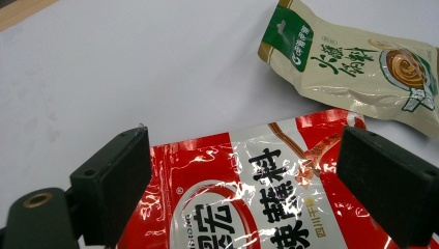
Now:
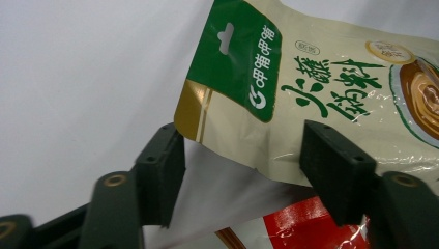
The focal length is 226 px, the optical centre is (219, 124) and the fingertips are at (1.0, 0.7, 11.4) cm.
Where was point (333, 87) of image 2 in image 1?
[344, 61]
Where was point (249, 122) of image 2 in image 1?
[291, 67]
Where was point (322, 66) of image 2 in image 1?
[338, 50]
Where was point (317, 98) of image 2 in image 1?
[332, 65]
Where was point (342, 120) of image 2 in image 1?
[346, 76]
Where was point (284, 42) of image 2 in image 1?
[314, 35]
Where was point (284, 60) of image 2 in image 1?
[313, 45]
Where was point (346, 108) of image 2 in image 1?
[350, 70]
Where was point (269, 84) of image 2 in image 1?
[304, 54]
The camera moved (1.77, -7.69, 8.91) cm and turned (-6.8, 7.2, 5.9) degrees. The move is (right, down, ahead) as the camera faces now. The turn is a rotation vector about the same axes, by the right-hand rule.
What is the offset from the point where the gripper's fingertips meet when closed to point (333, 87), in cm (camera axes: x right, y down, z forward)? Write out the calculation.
Same point in image 1: (344, 61)
Lens distortion: small
With the camera's turn undone = (344, 61) rotated by (6.8, -7.2, -5.9) degrees = (305, 24)
Parallax in y = 24 - 87 = -63 px
Pixels from centre = 24 - 124 = -100 px
Depth = (focal length × move down - pixels from centre × move ahead) / parallax = (226 × (-7.69) - (-100) × 8.91) / (-63) = (-1737.94 - (-891)) / (-63) = -846.94 / (-63) = 13.4 cm
Right of the camera = (x - centre x) × depth / focal length = (333 - 219) × 13.4 / 226 = 6.8 cm
Down from the camera = (y - centre y) × depth / focal length = (87 - 124) × 13.4 / 226 = -2.2 cm
Offset = (right, down, depth) - fingertips = (6.8, -2.2, 13.4) - (1.0, 0.7, 11.4) = (5.8, -2.9, 2.0) cm
Is that point where the fingertips would close? no
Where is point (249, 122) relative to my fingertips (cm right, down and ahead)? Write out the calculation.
Same point in image 1: (291, 67)
Lens distortion: small
With the camera's turn undone = (291, 67) rotated by (6.8, -7.2, -5.9) degrees = (255, 34)
Parallax in y = 34 - 122 = -88 px
Pixels from centre = 34 - 124 = -90 px
Depth = (focal length × move down - pixels from centre × move ahead) / parallax = (226 × (-7.69) - (-90) × 8.91) / (-88) = (-1737.94 - (-801.9)) / (-88) = -936.04 / (-88) = 10.6 cm
Right of the camera = (x - centre x) × depth / focal length = (249 - 219) × 10.6 / 226 = 1.4 cm
Down from the camera = (y - centre y) × depth / focal length = (122 - 124) × 10.6 / 226 = -0.1 cm
Offset = (right, down, depth) - fingertips = (1.4, -0.1, 10.6) - (1.0, 0.7, 11.4) = (0.4, -0.8, -0.8) cm
Is that point where the fingertips would close? yes
